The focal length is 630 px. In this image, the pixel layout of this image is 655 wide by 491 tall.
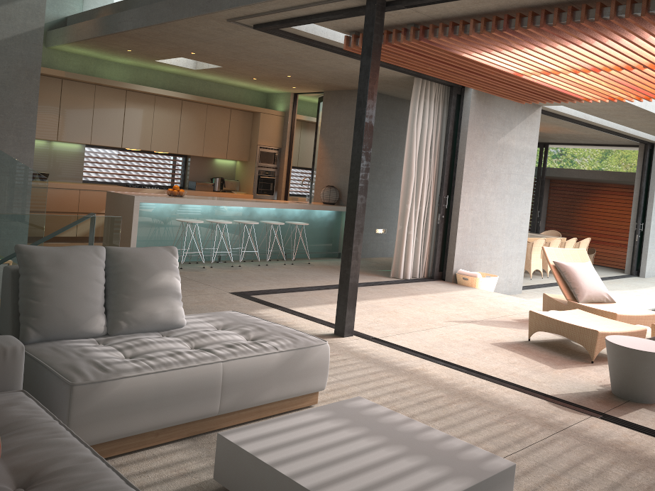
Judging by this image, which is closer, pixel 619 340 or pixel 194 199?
pixel 619 340

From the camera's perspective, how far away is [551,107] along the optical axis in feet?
36.0

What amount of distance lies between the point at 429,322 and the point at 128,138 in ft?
20.3

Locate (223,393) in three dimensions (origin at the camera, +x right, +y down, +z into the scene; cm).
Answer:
(-54, 76, 327)

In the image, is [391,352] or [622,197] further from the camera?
[622,197]

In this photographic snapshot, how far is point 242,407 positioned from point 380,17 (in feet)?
11.5

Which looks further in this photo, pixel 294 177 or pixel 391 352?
pixel 294 177

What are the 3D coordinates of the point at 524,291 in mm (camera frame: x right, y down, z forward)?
(3504, 817, 11293)

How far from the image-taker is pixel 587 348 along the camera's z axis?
5.63m

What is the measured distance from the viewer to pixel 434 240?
380 inches

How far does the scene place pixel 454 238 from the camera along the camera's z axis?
944cm

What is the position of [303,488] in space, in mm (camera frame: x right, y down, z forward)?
(-88, 880, 2351)

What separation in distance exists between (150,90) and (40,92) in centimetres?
170

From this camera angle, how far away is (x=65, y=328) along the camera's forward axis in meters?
3.29

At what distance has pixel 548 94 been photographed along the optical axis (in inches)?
333

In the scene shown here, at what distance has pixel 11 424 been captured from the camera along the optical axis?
2239 millimetres

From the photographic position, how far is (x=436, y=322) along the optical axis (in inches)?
261

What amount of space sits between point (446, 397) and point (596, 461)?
1.02 meters

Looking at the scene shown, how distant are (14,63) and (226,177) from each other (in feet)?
18.6

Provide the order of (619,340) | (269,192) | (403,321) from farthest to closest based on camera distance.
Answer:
1. (269,192)
2. (403,321)
3. (619,340)

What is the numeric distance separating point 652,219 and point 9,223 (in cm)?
1510

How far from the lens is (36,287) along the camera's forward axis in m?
3.19

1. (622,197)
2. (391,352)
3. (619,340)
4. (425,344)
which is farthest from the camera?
(622,197)
